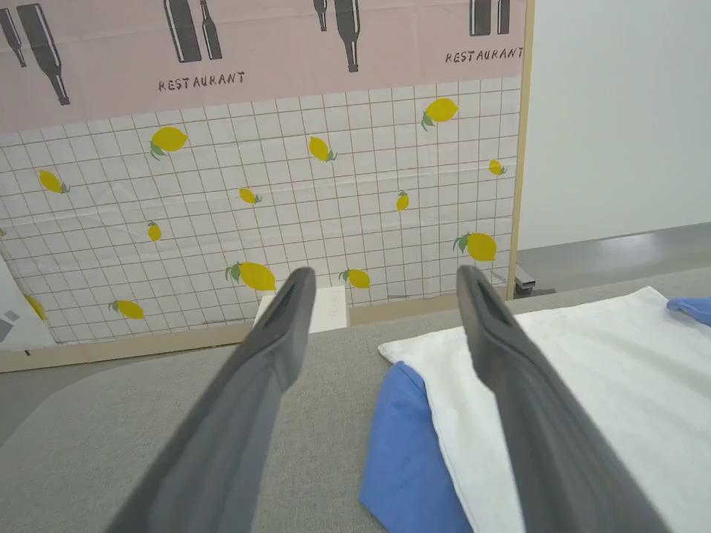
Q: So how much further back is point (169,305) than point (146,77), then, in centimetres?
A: 26.0
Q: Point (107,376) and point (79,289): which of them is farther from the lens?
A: point (79,289)
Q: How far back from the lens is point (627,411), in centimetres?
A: 28.6
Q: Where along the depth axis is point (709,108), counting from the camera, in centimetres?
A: 97.8
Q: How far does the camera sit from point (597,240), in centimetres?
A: 119.6
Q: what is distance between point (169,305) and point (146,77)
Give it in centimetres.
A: 55.1
